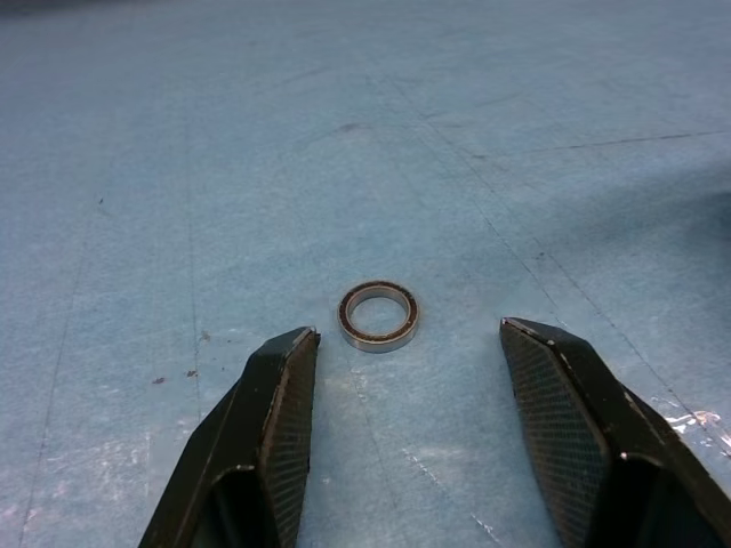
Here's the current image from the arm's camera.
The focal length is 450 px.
**Question:** I'd like to know which is nearer the camera: the surface at 440,529 or the surface at 428,259.
**Answer:** The surface at 440,529

**Question:** Can you estimate how far the surface at 563,285 is from the surface at 240,293?
**Answer:** 8.8 centimeters

**Question:** does the surface at 235,472 sit closer to the lens than the surface at 462,212 does
**Answer:** Yes

**Question:** What's the z-distance of the surface at 240,293 from the camera?
**Answer:** 12.3 centimeters

